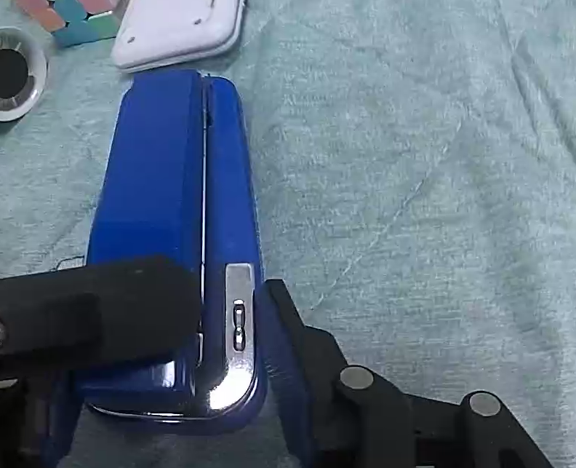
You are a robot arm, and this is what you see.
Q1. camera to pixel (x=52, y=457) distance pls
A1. 62 mm

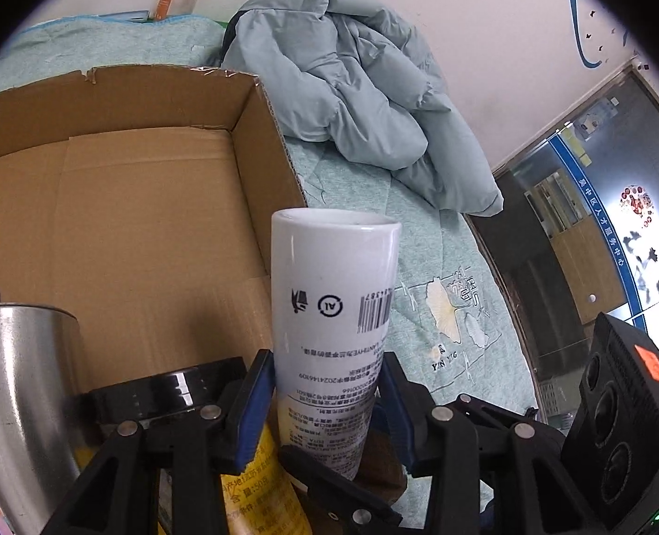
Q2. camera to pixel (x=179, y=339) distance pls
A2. 162 mm

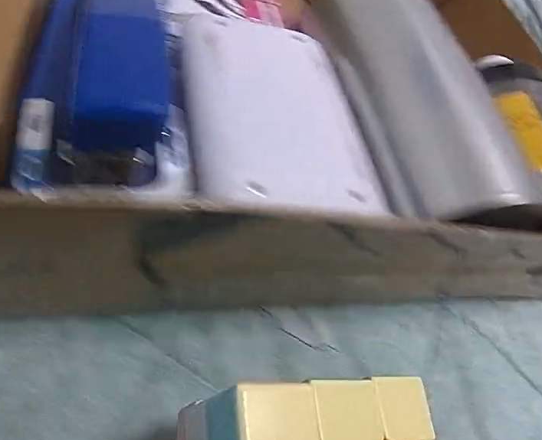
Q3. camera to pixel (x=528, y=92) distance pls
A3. 223 mm

